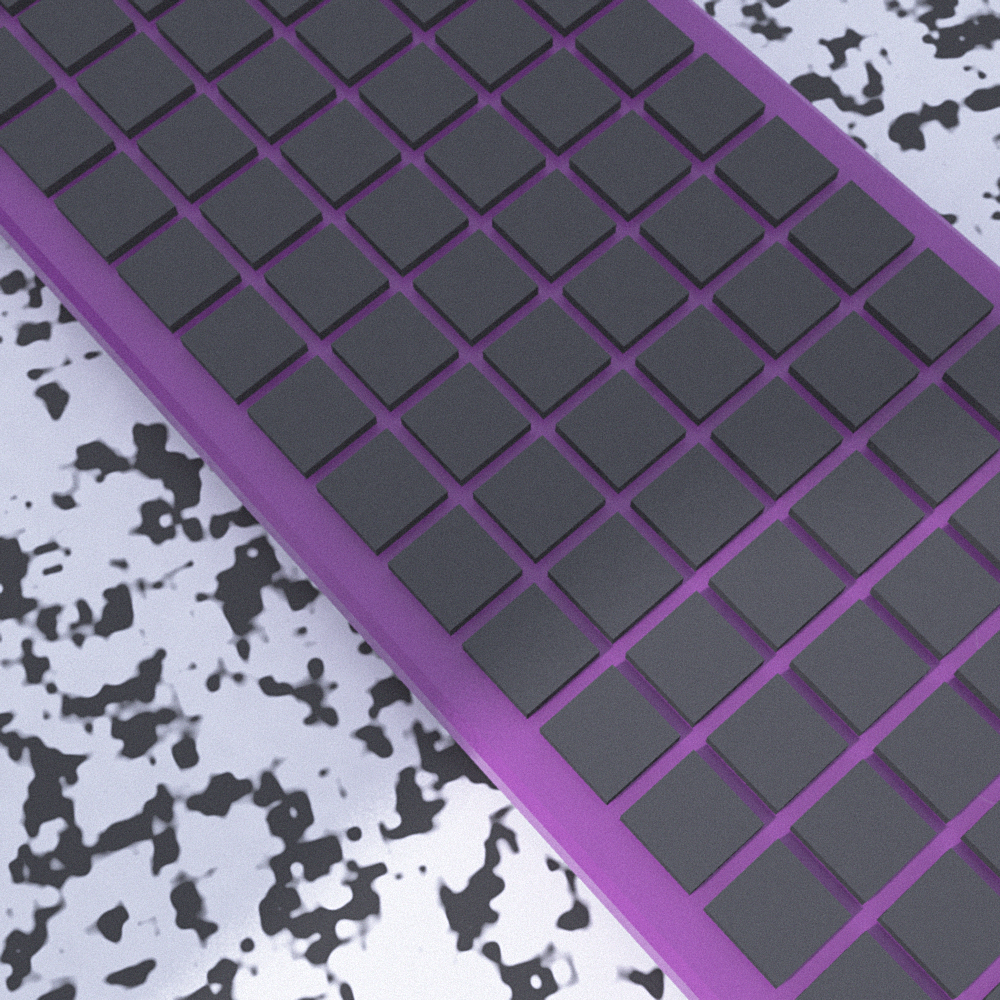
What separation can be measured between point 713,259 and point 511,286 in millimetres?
37

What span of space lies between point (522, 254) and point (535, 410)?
0.102ft

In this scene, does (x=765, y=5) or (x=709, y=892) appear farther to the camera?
(x=765, y=5)

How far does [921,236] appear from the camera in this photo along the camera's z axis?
31.2 cm

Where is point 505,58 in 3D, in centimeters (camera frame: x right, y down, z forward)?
(0.1, -8.3, 32.4)

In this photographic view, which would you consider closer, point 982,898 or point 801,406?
point 982,898

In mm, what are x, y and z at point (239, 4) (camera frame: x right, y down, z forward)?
(-50, -95, 330)

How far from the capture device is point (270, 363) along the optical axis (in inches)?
11.86

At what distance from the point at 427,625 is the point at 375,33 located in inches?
4.64

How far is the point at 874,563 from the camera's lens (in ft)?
0.946

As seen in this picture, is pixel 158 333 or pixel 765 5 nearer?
pixel 158 333

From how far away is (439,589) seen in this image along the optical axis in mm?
285

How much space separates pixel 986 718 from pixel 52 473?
0.555 ft

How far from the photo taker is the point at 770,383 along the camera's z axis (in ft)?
0.977

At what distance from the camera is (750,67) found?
0.326 meters

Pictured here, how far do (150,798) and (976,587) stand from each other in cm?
14.3

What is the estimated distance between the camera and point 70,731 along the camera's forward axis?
0.295 meters

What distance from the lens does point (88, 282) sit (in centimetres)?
31.1

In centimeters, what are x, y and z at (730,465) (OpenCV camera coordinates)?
(4.0, -0.6, 29.6)

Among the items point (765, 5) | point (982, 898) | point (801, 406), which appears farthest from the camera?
point (765, 5)

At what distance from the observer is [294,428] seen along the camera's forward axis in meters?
0.296

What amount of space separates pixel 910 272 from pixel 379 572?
10.9 centimetres

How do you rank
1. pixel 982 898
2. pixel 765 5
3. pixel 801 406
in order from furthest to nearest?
pixel 765 5 → pixel 801 406 → pixel 982 898
